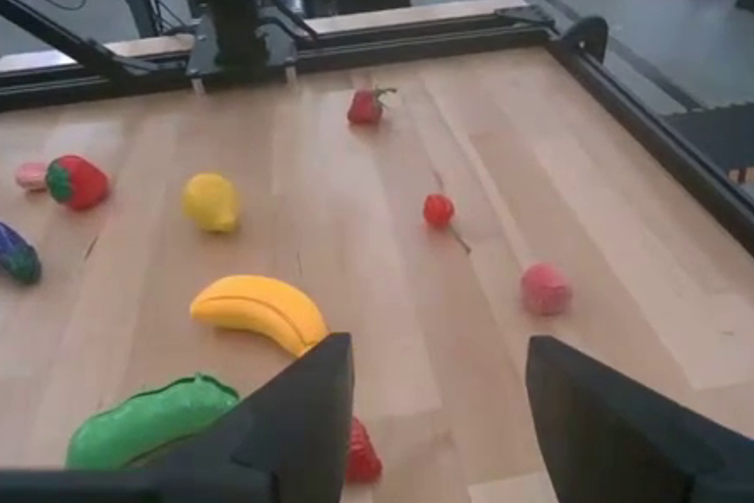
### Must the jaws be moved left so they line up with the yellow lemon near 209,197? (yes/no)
yes

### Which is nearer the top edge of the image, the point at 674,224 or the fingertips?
the point at 674,224

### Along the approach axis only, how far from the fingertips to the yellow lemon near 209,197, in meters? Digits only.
0.322

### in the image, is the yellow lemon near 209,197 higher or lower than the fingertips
higher

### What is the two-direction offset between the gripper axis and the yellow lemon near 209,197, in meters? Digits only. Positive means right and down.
[-0.144, 0.034]

